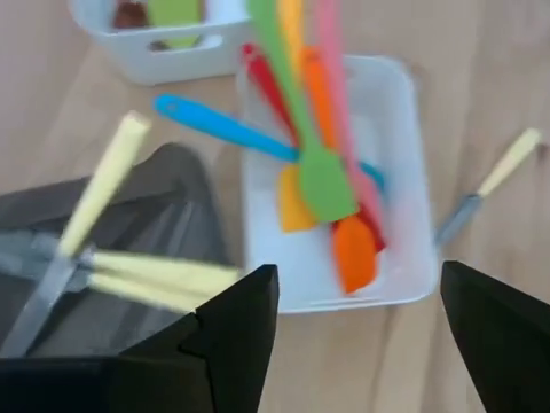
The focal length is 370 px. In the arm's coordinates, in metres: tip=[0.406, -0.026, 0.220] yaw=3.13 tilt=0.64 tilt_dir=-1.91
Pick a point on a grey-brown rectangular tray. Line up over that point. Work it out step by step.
Grey-brown rectangular tray: at (171, 207)
Where the gripper would land: (275, 297)
Gap right in the picture ≈ -0.092 m
Gap up in the picture ≈ 0.075 m
Picture right, in the arm's axes = (cos(yaw), sin(yaw)) = (cos(3.13), sin(3.13)) = (-1.000, 0.012)
Picture up, in the arm's axes = (-sin(yaw), cos(yaw)) = (-0.012, -1.000)
Move = gap right × picture right + gap up × picture up = -0.092 × (-1.000, 0.012) + 0.075 × (-0.012, -1.000) = (0.091, -0.076) m
New position = tip + move = (0.406, -0.026) + (0.091, -0.076) = (0.497, -0.102) m
Distance to move = √(0.091² + (-0.076)²) = 0.119 m
Lined up before moving (within 0.02 m)? 0.119 ≥ 0.02, so no
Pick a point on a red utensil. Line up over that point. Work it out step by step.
Red utensil: at (265, 84)
Where the gripper would land: (275, 297)
Gap right in the picture ≈ -0.021 m
Gap up in the picture ≈ 0.153 m
Picture right, in the arm's axes = (cos(yaw), sin(yaw)) = (cos(3.13), sin(3.13)) = (-1.000, 0.012)
Picture up, in the arm's axes = (-sin(yaw), cos(yaw)) = (-0.012, -1.000)
Move = gap right × picture right + gap up × picture up = -0.021 × (-1.000, 0.012) + 0.153 × (-0.012, -1.000) = (0.019, -0.153) m
New position = tip + move = (0.406, -0.026) + (0.019, -0.153) = (0.425, -0.179) m
Distance to move = √(0.019² + (-0.153)²) = 0.154 m
Lined up before moving (within 0.02 m)? 0.154 ≥ 0.02, so no
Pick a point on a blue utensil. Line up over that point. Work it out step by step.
Blue utensil: at (222, 124)
Where the gripper would land: (275, 297)
Gap right in the picture ≈ -0.049 m
Gap up in the picture ≈ 0.117 m
Picture right, in the arm's axes = (cos(yaw), sin(yaw)) = (cos(3.13), sin(3.13)) = (-1.000, 0.012)
Picture up, in the arm's axes = (-sin(yaw), cos(yaw)) = (-0.012, -1.000)
Move = gap right × picture right + gap up × picture up = -0.049 × (-1.000, 0.012) + 0.117 × (-0.012, -1.000) = (0.048, -0.118) m
New position = tip + move = (0.406, -0.026) + (0.048, -0.118) = (0.454, -0.144) m
Distance to move = √(0.048² + (-0.118)²) = 0.127 m
Lined up before moving (within 0.02 m)? 0.127 ≥ 0.02, so no
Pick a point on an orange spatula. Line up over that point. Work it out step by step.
Orange spatula: at (347, 248)
Where the gripper would land: (275, 297)
Gap right in the picture ≈ 0.060 m
Gap up in the picture ≈ 0.041 m
Picture right, in the arm's axes = (cos(yaw), sin(yaw)) = (cos(3.13), sin(3.13)) = (-1.000, 0.012)
Picture up, in the arm's axes = (-sin(yaw), cos(yaw)) = (-0.012, -1.000)
Move = gap right × picture right + gap up × picture up = 0.060 × (-1.000, 0.012) + 0.041 × (-0.012, -1.000) = (-0.060, -0.040) m
New position = tip + move = (0.406, -0.026) + (-0.060, -0.040) = (0.346, -0.066) m
Distance to move = √((-0.060)² + (-0.040)²) = 0.072 m
Lined up before moving (within 0.02 m)? 0.072 ≥ 0.02, so no
